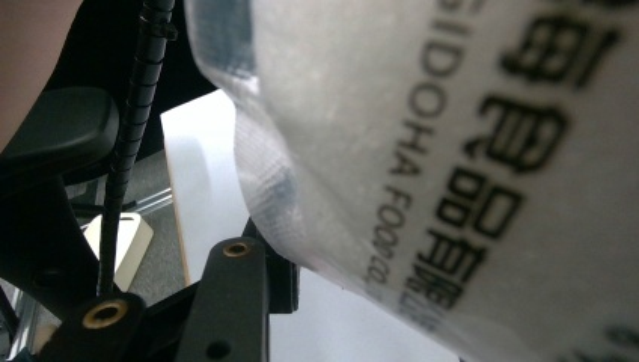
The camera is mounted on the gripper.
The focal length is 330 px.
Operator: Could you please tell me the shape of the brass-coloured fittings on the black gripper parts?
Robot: They are round, like small rings.
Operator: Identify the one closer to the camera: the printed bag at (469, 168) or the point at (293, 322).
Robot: the printed bag at (469, 168)
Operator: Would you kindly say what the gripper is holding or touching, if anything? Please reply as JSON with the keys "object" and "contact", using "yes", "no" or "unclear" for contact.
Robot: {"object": "whitish plastic package with printed lettering", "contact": "unclear"}
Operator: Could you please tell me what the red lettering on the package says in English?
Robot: The lettering is black, not red; it includes "FOOD CO."
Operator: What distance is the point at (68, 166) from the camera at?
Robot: 213 millimetres
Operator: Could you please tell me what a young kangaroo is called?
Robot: A young kangaroo is called a joey.
